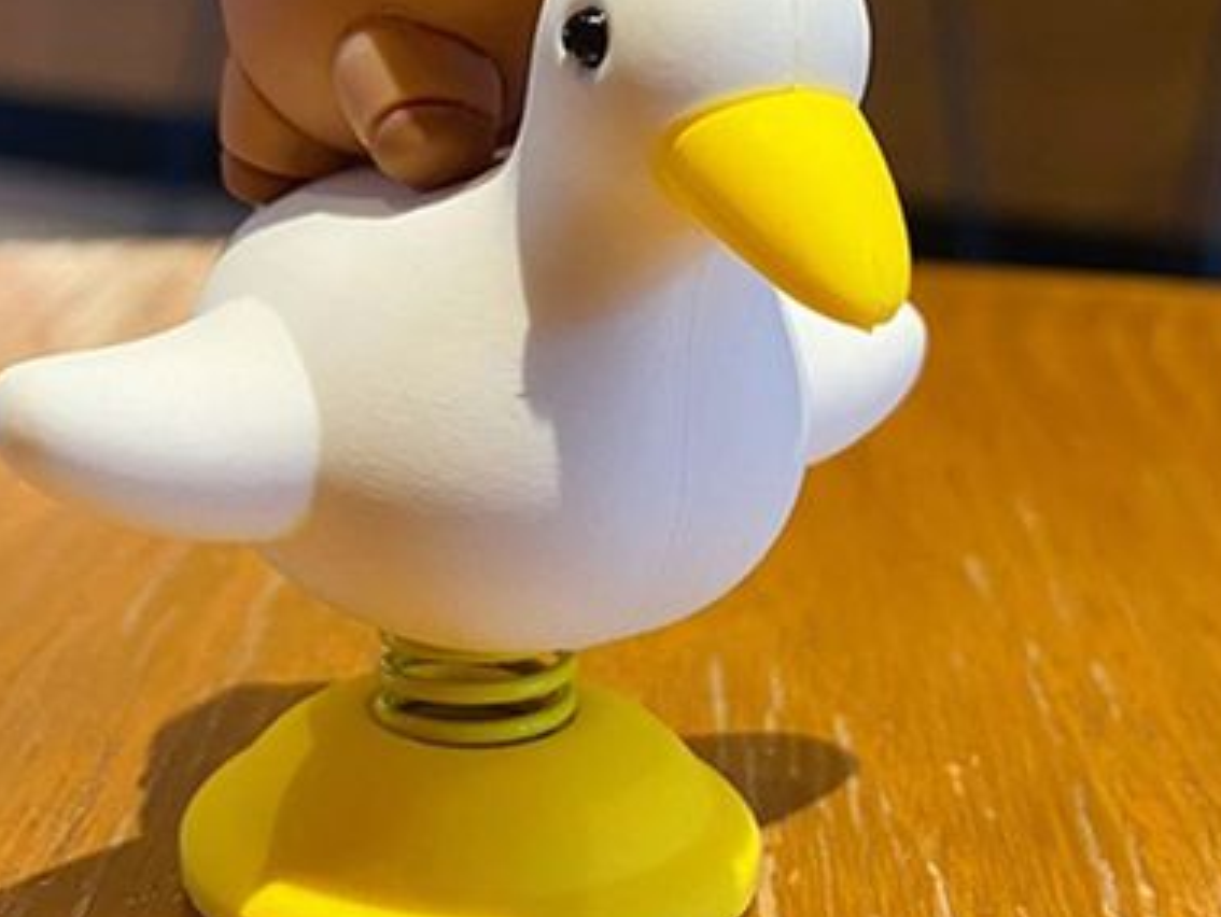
[request] What is the length of the gold spring coil at its widest or tallest, whichever is longer?
[reply] 1.4 centimetres
[request] Estimate the camera's range to the yellow base stand.
Options: 27.7 centimetres | 16.7 centimetres
[reply] 27.7 centimetres
